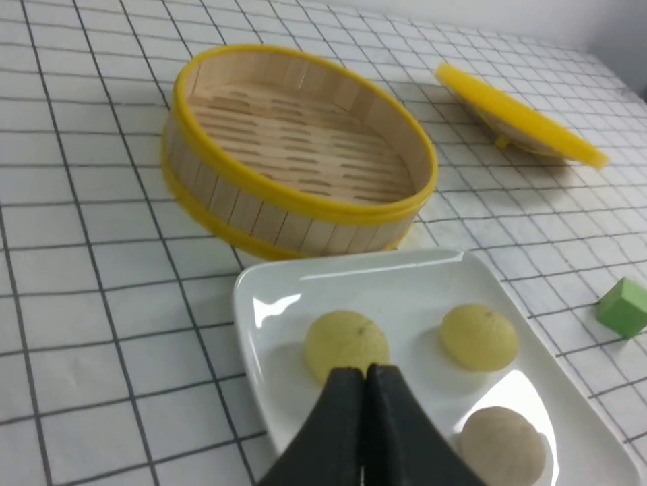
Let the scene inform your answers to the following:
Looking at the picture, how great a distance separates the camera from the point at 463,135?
0.744 meters

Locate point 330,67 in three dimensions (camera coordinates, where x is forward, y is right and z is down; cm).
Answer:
(57.7, 0.7, -16.5)

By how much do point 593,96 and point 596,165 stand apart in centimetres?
43.4

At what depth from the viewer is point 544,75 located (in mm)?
1007

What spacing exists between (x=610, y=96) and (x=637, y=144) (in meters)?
0.162

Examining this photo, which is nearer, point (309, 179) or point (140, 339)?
point (140, 339)

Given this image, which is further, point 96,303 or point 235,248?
point 235,248

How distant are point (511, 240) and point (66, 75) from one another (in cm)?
44.7

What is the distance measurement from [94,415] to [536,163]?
60.7 centimetres

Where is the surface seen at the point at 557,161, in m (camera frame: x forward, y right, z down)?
(0.782, 0.302, -0.105)

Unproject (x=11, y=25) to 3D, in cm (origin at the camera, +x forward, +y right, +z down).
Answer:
(58.1, -29.1, -20.3)

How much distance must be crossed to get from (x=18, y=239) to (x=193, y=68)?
0.668 ft

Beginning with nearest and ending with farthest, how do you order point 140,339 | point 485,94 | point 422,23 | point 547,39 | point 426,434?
point 426,434
point 140,339
point 485,94
point 422,23
point 547,39

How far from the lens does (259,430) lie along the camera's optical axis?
361 millimetres

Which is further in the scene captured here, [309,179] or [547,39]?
[547,39]

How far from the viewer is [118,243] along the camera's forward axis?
430 mm

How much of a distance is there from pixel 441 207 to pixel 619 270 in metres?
0.208

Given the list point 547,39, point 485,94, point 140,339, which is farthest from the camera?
point 547,39

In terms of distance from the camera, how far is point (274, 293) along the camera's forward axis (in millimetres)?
431

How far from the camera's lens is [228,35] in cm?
71.8

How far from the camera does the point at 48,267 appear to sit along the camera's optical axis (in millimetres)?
397

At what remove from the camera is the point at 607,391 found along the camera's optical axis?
493 mm

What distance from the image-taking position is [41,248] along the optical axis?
0.405m
